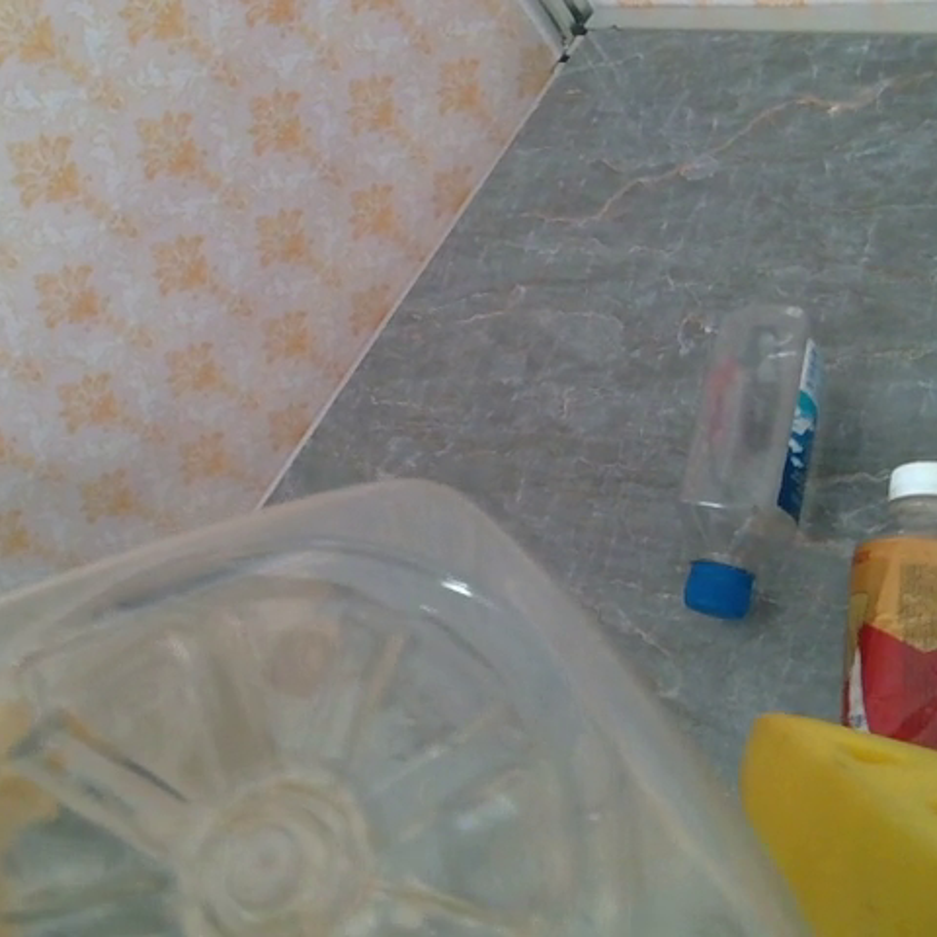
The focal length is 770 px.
> To reach the blue-labelled bottle, does the white cap at pixel (934, 479) need to go left or right, judging by the image?
left
> Would moving the gripper ahead by 400 mm carry its fingertips past the white cap at pixel (934, 479)? Write 1 for yes and 0 for no.
1
